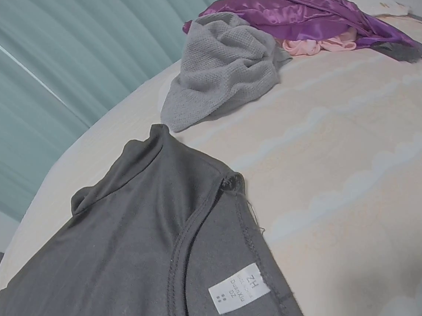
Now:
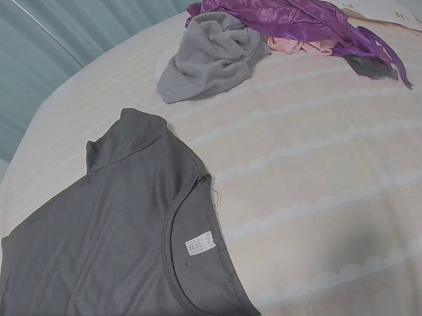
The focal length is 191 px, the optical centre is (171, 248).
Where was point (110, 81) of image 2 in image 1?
[111, 131]
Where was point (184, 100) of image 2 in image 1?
[200, 121]
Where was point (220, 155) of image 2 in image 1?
[287, 179]
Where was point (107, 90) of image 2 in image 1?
[108, 140]
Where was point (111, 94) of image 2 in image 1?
[111, 142]
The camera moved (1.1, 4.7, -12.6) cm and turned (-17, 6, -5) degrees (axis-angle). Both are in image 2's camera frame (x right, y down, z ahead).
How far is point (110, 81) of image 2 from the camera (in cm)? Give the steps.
In image 1: (111, 131)
Lens distortion: too large to triangulate
Estimated depth ≈ 50.2 cm
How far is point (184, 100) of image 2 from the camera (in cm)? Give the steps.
In image 1: (200, 121)
Lens distortion: too large to triangulate
Estimated depth ≈ 29.6 cm
